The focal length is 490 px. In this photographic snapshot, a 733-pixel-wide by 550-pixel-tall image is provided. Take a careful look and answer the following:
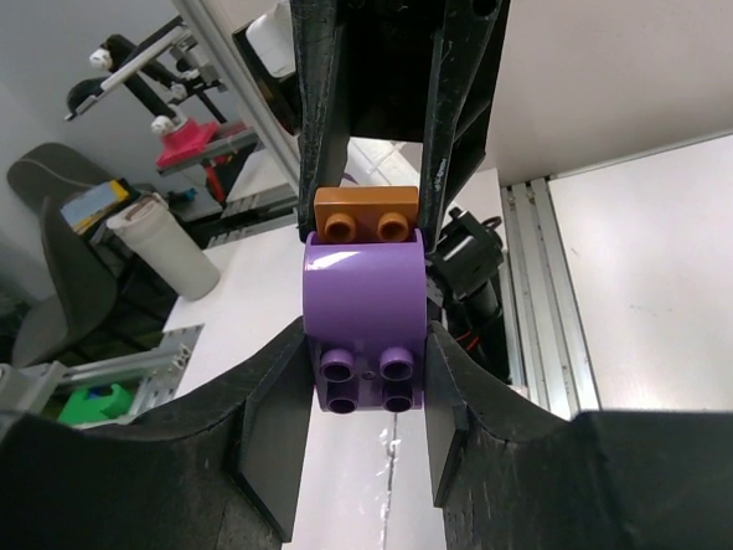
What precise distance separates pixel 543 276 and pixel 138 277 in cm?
248.9

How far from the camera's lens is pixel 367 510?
494 millimetres

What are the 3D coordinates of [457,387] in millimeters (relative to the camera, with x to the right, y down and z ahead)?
(17, 21, 91)

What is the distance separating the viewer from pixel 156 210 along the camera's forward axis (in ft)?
2.556

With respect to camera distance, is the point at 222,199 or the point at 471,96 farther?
the point at 222,199

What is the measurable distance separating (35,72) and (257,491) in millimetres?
2588

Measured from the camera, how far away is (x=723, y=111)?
66.7cm

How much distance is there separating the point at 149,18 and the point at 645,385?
6.824 ft

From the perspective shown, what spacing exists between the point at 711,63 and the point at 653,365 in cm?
45.0

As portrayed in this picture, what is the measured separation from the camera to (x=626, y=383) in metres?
0.466

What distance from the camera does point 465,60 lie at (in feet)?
0.509

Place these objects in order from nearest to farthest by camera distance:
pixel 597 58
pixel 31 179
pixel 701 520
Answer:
pixel 701 520 → pixel 597 58 → pixel 31 179

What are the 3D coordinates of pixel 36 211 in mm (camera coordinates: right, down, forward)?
(-1558, -300, 2342)

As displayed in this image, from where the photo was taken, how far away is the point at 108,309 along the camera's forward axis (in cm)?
190.3

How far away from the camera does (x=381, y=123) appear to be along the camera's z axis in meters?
0.213

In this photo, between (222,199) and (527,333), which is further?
(222,199)

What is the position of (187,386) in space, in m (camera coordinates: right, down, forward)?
(-0.264, 0.165, 0.732)

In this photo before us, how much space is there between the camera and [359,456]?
0.541m

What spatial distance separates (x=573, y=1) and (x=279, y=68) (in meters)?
0.397

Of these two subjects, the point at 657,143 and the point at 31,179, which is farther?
the point at 31,179

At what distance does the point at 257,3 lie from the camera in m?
0.592

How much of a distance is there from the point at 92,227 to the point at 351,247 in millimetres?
2474

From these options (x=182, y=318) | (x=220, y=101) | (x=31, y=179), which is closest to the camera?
(x=182, y=318)
